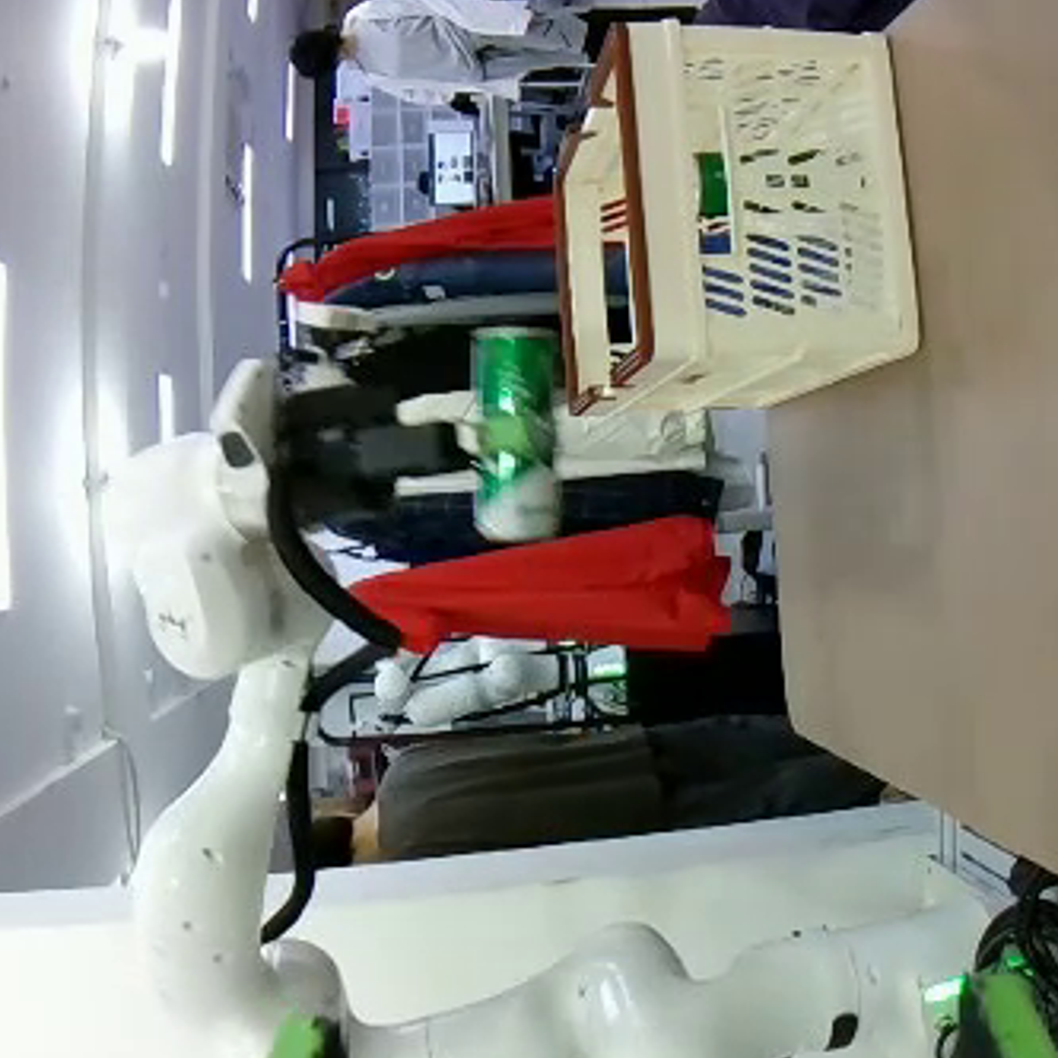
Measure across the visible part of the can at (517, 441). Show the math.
Actual span ≈ 13.6 cm
Edge pixels: (517, 328), (517, 541)
Span in the image = 541 - 328 = 213 px
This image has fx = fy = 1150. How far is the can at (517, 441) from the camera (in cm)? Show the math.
Depth = focal length * actual span / span in the image = 1150 * 13.6 / 213 = 73.4 cm
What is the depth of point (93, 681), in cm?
404.1
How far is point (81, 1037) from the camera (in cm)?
185.5
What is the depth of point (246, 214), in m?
5.728
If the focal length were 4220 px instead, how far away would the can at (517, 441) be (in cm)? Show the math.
Depth = focal length * actual span / span in the image = 4220 * 13.6 / 213 = 269.4 cm
